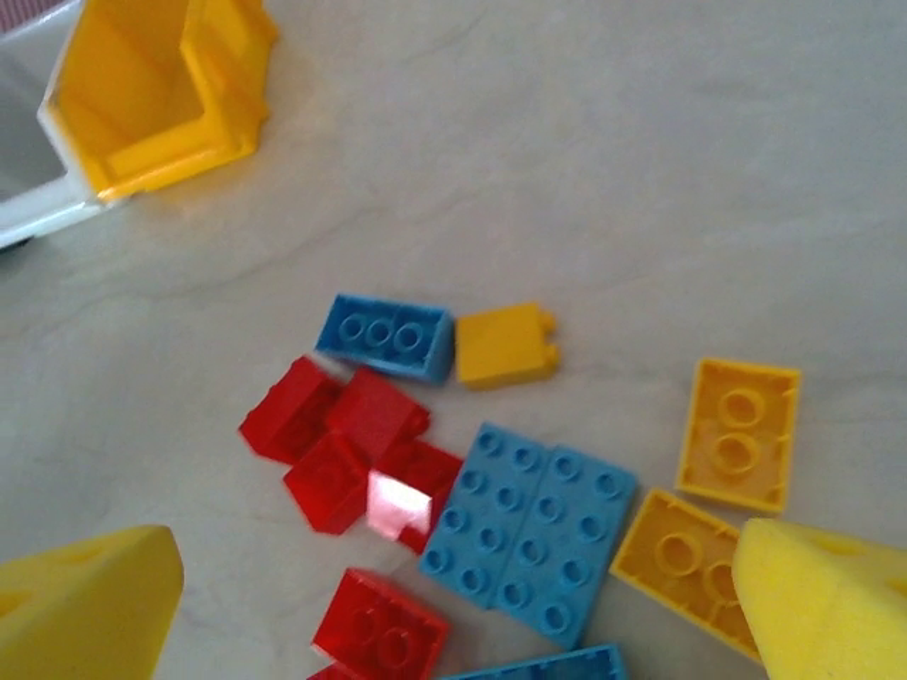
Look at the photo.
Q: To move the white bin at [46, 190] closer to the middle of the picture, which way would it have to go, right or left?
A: right
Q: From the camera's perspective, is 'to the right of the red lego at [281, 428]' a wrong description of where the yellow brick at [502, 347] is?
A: no
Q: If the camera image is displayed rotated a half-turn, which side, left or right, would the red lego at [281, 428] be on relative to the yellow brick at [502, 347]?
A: right
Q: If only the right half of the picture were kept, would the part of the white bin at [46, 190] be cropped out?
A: yes
